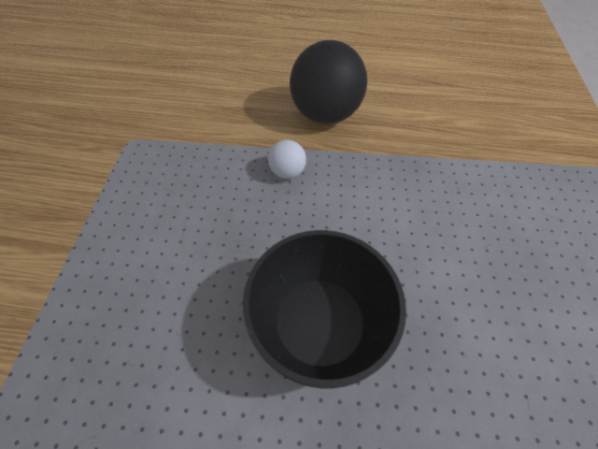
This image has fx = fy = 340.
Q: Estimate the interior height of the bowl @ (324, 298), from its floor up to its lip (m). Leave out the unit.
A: 0.04
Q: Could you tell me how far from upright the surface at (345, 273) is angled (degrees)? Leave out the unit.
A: 30
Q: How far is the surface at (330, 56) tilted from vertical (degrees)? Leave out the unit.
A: 70
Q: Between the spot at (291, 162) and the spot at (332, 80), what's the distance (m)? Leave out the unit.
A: 0.07
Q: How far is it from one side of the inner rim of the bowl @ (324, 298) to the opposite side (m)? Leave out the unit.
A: 0.08
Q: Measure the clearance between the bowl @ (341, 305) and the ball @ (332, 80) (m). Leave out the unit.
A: 0.12
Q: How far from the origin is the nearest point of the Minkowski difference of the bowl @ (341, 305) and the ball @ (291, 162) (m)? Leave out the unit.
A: 0.07
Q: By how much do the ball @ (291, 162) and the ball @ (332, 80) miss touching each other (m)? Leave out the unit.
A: 0.03
